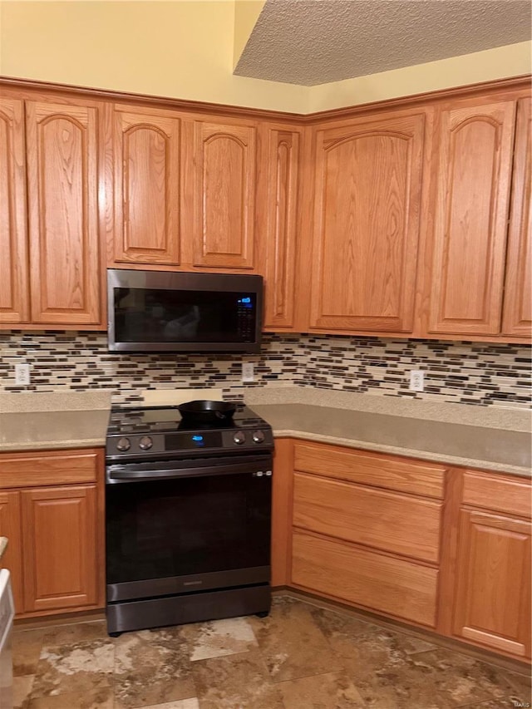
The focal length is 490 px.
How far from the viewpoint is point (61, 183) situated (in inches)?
87.8

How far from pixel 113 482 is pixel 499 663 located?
1.76m

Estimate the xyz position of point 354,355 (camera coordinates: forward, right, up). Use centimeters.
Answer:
(277, 50, 0)

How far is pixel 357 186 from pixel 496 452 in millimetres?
1368

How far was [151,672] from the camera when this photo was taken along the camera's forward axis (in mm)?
1930

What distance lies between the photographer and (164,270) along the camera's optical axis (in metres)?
2.36

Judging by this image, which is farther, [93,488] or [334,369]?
[334,369]

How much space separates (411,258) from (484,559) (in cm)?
132

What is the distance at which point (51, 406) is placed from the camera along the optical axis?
2537 mm

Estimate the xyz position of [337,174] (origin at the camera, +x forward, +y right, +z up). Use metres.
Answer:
(2.44, 0.36, 0.89)

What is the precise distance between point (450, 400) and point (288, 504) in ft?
3.22

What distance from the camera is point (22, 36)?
2.14 meters

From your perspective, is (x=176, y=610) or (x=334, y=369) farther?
(x=334, y=369)

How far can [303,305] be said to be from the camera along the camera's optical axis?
8.47 ft

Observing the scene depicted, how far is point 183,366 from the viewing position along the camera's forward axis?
107 inches

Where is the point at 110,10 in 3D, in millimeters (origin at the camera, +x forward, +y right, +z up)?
(2250, -712, 1571)

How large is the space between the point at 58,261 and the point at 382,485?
1.77 m

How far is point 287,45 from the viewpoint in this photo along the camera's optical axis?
212 centimetres

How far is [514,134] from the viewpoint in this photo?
6.76 feet

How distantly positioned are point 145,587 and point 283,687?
2.31ft

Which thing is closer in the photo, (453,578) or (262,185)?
(453,578)
